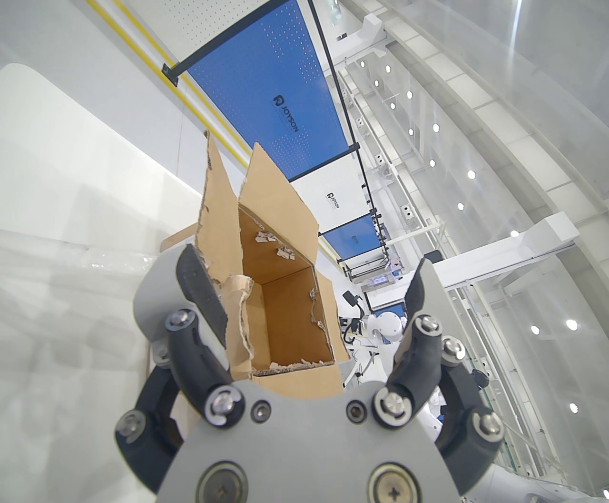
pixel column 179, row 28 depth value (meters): 1.5
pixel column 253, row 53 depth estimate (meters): 1.7
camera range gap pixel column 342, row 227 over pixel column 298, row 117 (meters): 1.8
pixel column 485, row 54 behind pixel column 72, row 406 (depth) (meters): 6.0
